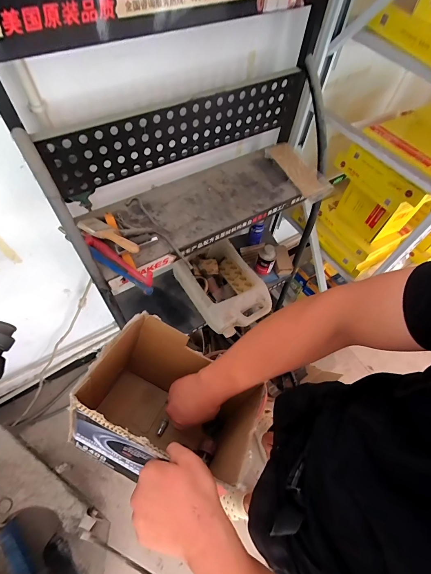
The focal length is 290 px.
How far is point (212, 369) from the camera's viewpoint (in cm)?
44.4

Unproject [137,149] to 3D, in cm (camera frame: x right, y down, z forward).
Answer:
(-17.2, -30.0, 65.4)

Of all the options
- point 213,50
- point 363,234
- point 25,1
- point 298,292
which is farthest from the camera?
point 298,292

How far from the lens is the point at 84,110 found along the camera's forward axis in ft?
2.126

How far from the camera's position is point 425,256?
1054 mm

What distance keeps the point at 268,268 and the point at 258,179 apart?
1.018 feet

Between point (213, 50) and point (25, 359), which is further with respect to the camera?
point (25, 359)

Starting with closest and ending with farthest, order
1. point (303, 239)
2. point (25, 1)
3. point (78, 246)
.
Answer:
point (25, 1) < point (78, 246) < point (303, 239)

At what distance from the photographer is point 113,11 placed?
0.468m

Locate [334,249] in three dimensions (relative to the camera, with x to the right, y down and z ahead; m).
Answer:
(0.435, -0.132, 1.057)

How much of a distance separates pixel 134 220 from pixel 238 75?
1.525 ft

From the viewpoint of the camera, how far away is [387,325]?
30.6 cm

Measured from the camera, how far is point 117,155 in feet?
2.092

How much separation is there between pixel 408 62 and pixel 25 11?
2.387 feet

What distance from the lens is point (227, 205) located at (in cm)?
78.0

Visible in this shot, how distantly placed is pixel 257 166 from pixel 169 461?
801 mm

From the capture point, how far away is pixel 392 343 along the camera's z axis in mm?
316

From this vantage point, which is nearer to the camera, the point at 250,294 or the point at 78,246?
the point at 78,246

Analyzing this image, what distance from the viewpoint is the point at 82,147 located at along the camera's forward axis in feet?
1.925

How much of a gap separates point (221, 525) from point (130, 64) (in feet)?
2.569

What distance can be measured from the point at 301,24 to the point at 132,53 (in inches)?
14.72

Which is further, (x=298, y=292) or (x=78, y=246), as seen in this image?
(x=298, y=292)

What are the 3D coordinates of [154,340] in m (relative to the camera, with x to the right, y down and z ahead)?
(-0.112, 0.101, 0.523)
